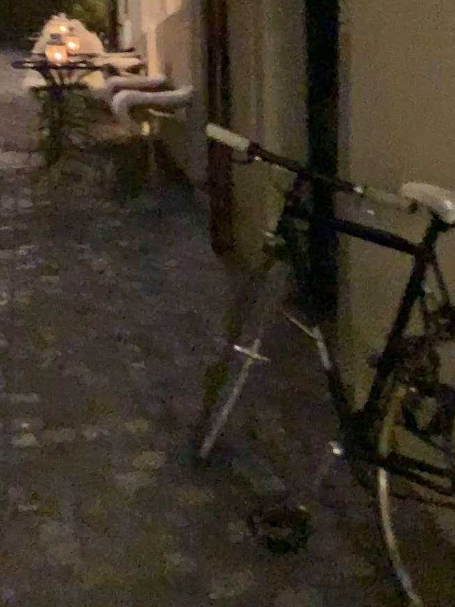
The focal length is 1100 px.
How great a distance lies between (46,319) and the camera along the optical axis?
423 cm

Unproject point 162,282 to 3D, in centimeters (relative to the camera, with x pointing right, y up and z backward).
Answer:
(-28, 9, -473)

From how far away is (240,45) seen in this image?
4508mm

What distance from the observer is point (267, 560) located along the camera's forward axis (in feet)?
8.21

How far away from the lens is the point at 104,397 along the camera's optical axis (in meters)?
3.47

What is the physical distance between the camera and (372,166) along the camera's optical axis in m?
3.13

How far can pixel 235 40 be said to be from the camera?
4.54m

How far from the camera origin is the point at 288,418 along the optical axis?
3275 mm

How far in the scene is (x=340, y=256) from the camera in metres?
3.55

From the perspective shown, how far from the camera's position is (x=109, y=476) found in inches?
115
